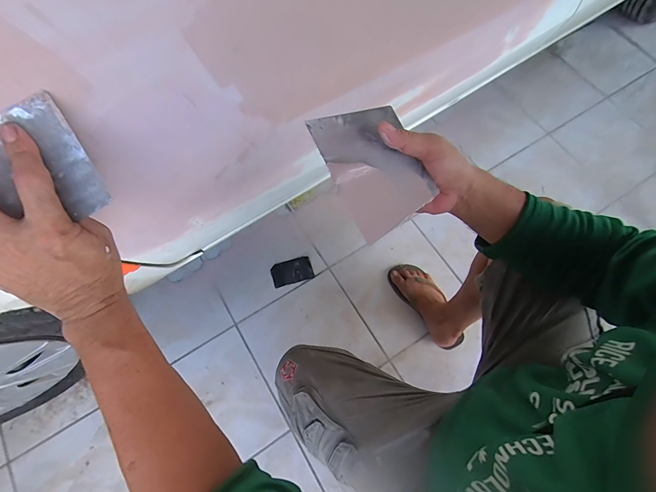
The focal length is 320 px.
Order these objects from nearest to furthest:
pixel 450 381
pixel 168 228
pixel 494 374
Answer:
pixel 494 374, pixel 168 228, pixel 450 381

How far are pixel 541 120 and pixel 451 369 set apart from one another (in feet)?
2.833

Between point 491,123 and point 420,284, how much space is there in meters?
0.597

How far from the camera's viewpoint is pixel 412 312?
2.902 ft

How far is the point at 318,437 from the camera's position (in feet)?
1.815

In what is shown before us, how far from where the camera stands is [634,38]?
1.131 meters

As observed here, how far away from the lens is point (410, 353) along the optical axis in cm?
84.9

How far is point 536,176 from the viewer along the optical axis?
1.003m

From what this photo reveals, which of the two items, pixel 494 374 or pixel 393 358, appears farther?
pixel 393 358

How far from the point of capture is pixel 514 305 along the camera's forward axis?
1.584ft

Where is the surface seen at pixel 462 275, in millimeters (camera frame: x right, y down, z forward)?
(382, 85, 916)

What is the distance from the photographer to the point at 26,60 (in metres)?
0.240

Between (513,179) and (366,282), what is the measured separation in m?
0.574

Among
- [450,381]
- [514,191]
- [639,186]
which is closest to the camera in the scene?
[514,191]

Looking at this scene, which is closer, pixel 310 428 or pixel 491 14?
pixel 310 428

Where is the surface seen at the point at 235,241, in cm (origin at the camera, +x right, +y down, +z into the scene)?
(-27.2, -1.4, 94.7)

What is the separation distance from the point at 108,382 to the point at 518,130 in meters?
1.226

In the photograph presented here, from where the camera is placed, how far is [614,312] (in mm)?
375

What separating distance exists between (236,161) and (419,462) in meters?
0.522

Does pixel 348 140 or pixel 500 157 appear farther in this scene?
pixel 500 157

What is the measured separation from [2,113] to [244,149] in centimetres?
23.4

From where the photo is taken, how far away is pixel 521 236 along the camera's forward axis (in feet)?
1.234

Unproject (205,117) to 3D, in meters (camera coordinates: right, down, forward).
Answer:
(-0.137, -0.144, 0.359)
